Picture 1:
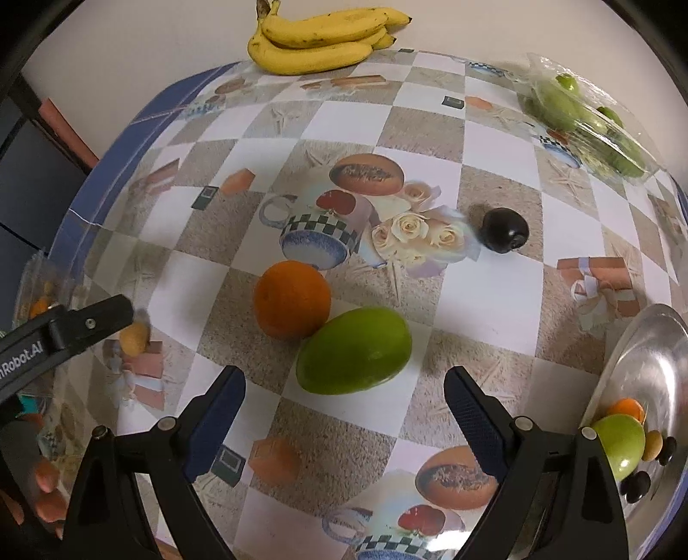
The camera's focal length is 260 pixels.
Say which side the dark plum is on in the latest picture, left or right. Right
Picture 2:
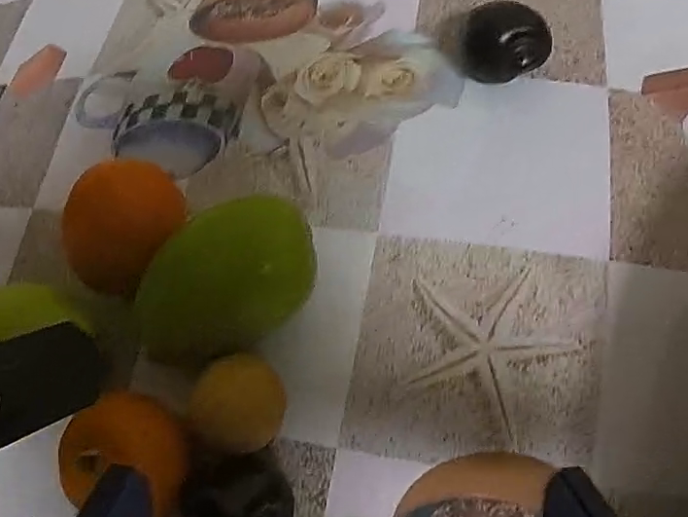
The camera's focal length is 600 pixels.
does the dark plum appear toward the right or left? Left
